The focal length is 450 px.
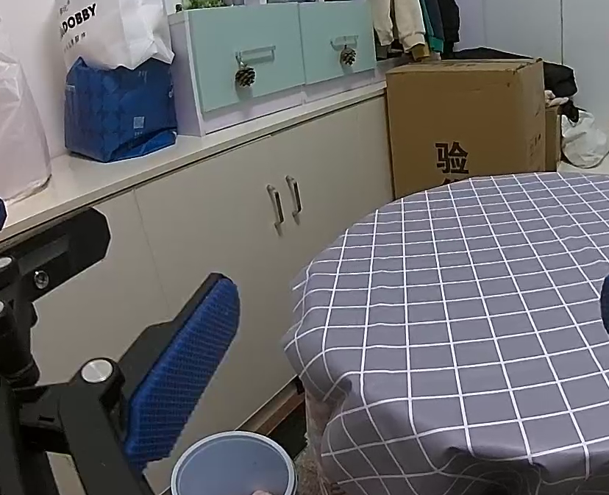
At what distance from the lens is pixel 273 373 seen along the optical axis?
1.24 metres

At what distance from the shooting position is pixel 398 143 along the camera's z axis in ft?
4.66

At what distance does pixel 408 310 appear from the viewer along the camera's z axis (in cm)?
44.6

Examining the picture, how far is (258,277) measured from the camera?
1.13 meters

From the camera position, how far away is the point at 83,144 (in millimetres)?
992

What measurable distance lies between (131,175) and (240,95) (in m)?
0.41

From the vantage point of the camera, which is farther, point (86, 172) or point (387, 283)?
point (86, 172)

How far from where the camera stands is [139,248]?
0.86 meters

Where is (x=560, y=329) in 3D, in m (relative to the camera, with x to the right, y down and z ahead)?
(0.222, 0.084, 0.361)

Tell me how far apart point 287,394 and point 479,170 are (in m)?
0.89

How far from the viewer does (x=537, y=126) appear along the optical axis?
4.194 ft

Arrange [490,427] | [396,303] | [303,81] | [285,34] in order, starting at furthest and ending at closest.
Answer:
1. [303,81]
2. [285,34]
3. [396,303]
4. [490,427]

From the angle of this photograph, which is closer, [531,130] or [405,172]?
[531,130]

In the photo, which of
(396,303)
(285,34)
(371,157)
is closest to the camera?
(396,303)

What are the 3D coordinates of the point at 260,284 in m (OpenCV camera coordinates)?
(-0.111, 0.094, 1.140)

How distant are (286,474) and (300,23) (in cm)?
114.0

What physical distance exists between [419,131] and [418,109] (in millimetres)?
71

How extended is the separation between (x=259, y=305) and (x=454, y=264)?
28.22 inches

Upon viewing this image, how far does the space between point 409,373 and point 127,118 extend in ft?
2.73

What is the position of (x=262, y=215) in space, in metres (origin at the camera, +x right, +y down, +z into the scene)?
(-0.103, -0.076, 1.101)

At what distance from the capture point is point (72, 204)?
73.3cm

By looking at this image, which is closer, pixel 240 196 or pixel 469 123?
pixel 240 196

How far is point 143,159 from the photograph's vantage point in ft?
3.02
